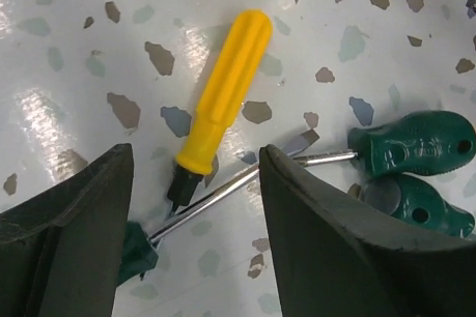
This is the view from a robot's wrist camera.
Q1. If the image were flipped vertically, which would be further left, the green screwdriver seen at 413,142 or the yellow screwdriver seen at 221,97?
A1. The yellow screwdriver

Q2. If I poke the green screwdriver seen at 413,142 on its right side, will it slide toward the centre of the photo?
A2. Yes

